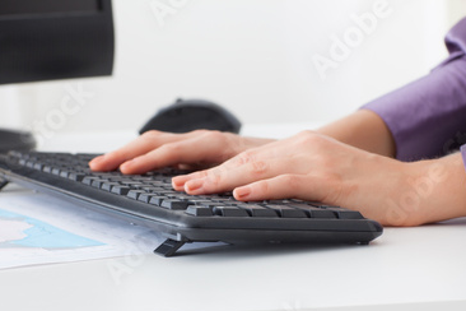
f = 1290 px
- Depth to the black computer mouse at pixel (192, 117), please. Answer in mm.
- 1605 millimeters
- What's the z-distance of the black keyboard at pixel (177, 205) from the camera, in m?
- 0.989 meters
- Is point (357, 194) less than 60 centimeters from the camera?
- no
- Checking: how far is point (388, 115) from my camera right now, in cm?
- 134.8 centimeters
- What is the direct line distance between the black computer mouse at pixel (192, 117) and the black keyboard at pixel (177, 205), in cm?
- 62.6 centimeters
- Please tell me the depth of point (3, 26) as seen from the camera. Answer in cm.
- 172.4 centimeters
